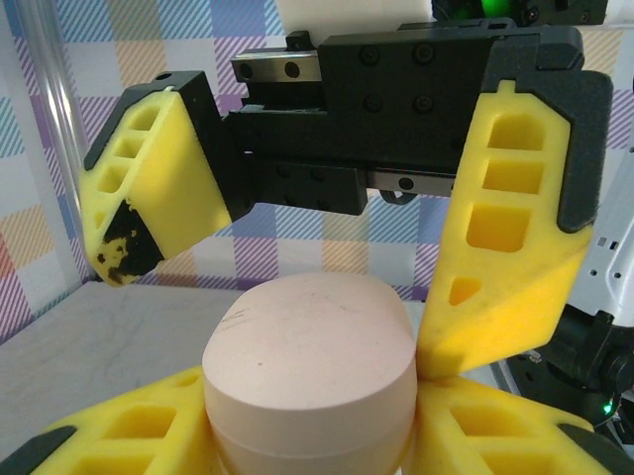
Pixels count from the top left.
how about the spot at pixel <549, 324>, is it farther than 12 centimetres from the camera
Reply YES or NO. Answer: NO
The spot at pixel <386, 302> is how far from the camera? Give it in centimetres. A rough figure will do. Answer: 8 centimetres
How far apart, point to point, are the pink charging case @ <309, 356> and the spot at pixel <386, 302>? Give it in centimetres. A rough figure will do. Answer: 3 centimetres
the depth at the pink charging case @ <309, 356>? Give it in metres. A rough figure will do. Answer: 0.06 metres
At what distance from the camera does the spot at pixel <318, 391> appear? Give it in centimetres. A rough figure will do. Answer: 6 centimetres
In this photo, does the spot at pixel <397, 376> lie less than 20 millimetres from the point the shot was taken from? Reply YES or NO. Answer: NO
